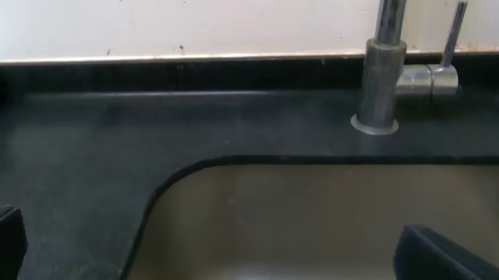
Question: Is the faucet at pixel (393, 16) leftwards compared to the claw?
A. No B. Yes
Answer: A

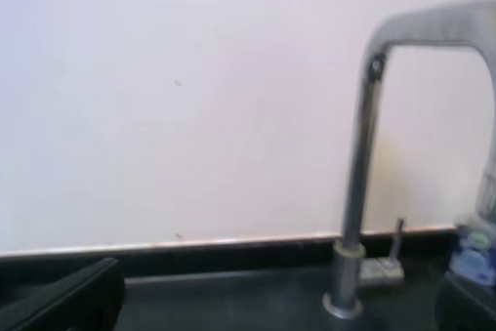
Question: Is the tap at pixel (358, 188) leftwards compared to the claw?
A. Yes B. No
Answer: B

